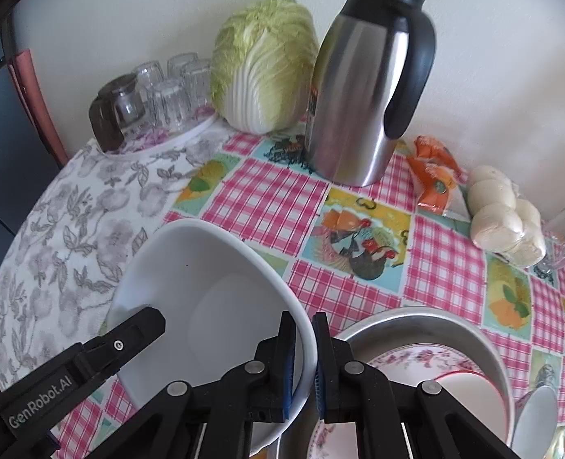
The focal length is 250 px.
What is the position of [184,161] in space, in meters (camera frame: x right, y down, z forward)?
(-0.146, -0.103, 0.348)

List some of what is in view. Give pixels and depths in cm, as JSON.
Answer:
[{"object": "worktop", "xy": [263, 201], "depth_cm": 30.2}, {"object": "cabbage", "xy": [263, 66], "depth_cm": 25.5}, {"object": "steel jug", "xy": [357, 99], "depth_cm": 23.4}, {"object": "metal basin", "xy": [471, 343], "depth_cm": 16.3}, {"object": "orange packet", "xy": [435, 173], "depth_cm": 29.1}, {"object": "red-rimmed dish", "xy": [467, 387], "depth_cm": 11.2}]

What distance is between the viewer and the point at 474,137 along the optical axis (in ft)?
1.162

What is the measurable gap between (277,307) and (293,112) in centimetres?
29.9

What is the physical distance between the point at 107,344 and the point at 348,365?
107mm

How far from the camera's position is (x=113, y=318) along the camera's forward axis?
112 millimetres

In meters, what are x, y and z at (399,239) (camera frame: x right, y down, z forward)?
(0.141, 0.011, 0.281)

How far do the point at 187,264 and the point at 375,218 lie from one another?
23.8 centimetres

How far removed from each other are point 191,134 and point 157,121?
65mm

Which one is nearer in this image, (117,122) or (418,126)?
(117,122)

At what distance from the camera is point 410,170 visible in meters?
0.332

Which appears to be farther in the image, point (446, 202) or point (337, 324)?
point (446, 202)

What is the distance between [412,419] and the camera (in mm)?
53

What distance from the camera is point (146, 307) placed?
12.6 centimetres

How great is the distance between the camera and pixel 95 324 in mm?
212

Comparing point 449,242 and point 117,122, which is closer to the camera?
point 449,242

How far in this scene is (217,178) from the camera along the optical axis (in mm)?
323

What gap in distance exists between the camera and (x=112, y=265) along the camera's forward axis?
0.826 ft
